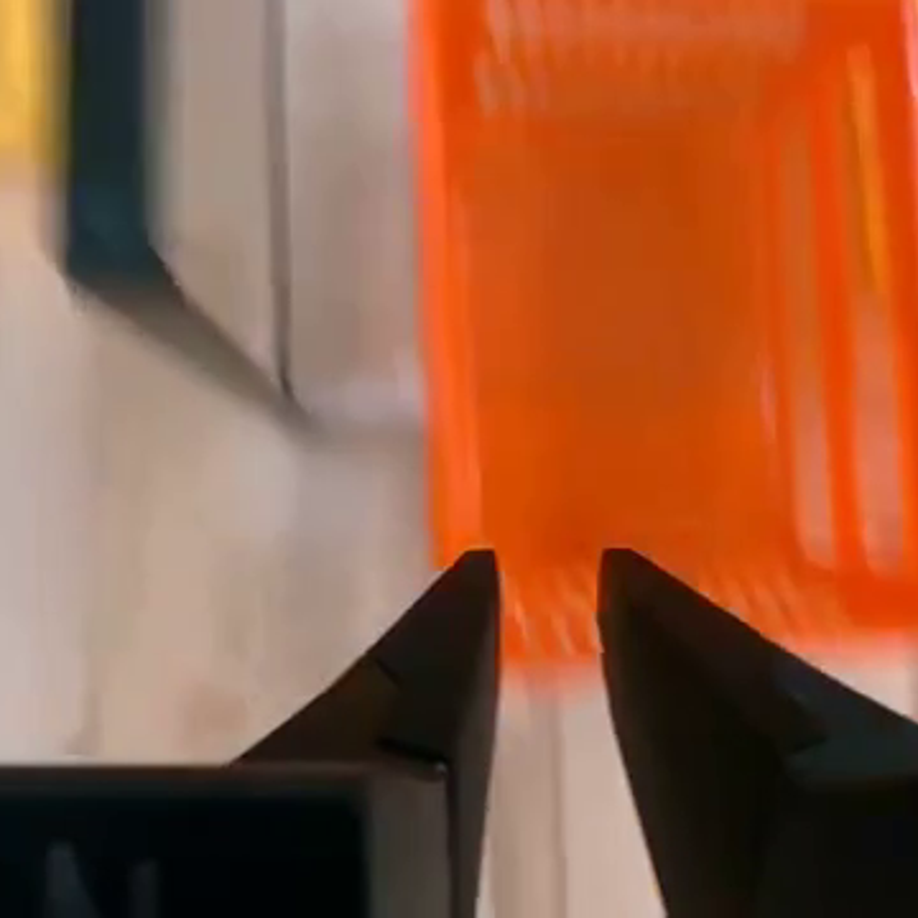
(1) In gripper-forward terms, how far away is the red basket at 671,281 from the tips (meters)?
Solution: 0.139
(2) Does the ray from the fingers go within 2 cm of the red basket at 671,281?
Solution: No
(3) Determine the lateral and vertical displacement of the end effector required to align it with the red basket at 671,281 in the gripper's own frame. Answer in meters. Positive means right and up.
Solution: 0.040, 0.020
